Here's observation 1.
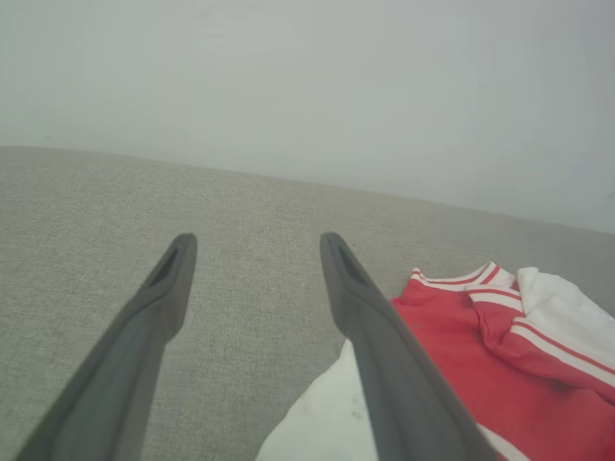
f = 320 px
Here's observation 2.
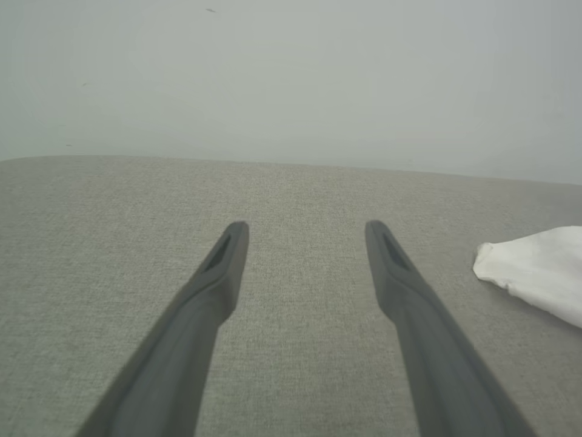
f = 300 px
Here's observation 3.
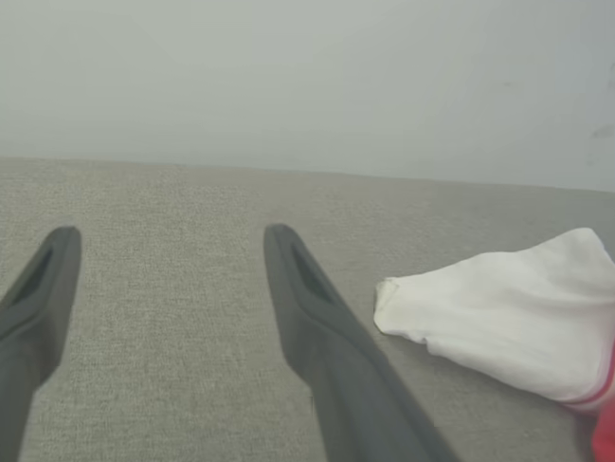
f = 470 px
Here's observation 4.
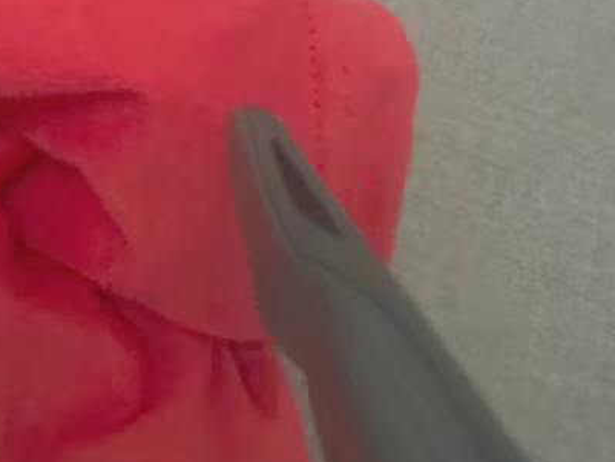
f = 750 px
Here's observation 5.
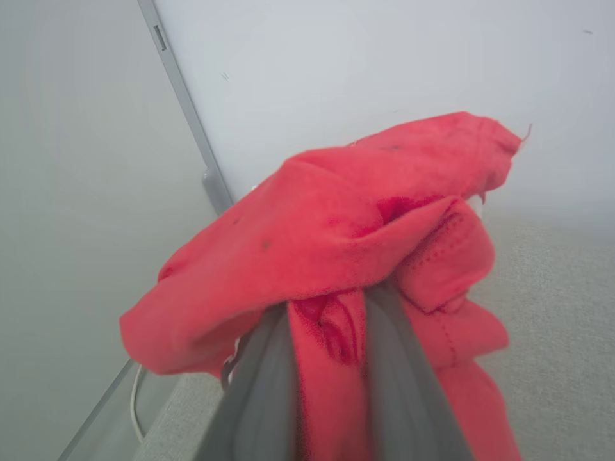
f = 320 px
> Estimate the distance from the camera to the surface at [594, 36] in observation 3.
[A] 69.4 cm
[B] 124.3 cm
A
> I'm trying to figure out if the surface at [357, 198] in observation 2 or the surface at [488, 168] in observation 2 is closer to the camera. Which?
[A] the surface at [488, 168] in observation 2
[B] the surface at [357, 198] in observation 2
B
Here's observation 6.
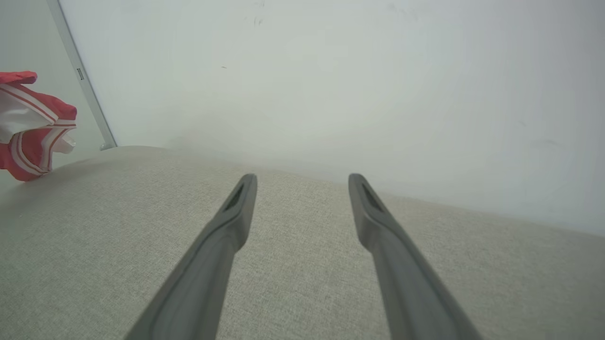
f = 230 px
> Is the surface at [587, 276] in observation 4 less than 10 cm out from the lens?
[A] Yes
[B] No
B
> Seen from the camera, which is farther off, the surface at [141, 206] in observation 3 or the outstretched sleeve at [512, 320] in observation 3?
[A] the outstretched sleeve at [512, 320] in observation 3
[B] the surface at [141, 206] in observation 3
B
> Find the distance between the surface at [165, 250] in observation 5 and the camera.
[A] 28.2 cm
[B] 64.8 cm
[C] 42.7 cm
B
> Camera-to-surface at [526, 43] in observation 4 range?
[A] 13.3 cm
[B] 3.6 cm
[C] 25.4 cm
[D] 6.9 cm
C
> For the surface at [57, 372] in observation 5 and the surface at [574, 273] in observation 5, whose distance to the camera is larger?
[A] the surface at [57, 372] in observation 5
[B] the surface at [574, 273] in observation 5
A
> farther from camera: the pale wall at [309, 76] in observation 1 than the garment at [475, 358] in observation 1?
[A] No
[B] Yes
B
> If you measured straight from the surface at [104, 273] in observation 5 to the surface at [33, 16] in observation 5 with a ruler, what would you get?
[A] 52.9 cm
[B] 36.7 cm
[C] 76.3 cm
B
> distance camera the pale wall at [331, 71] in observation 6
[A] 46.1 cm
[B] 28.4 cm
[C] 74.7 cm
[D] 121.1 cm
A
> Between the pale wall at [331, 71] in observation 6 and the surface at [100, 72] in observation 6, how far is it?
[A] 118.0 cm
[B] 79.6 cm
B
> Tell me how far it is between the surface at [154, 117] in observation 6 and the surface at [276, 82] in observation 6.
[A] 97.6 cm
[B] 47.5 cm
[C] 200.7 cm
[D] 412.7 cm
B
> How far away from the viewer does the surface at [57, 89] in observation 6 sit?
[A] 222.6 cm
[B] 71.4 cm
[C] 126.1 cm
B
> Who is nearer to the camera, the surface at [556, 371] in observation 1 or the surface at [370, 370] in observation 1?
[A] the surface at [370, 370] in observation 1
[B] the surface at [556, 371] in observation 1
A
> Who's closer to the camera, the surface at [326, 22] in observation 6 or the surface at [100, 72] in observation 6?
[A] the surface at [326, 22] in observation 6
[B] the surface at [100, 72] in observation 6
A
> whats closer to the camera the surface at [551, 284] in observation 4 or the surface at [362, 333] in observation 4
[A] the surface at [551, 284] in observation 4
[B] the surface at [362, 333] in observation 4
B
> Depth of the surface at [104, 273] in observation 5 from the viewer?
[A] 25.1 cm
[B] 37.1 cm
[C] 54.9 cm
C
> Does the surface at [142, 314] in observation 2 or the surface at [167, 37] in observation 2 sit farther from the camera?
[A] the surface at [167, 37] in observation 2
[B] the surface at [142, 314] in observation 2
A
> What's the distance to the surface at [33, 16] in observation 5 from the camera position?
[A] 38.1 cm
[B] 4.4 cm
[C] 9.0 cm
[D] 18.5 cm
A
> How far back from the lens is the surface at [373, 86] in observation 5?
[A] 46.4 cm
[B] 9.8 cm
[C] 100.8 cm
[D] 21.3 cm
A
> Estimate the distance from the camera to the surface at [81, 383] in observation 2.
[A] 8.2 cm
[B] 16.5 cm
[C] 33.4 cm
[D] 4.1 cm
B
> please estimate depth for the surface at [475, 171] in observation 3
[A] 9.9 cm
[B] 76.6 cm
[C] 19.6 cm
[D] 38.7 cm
B
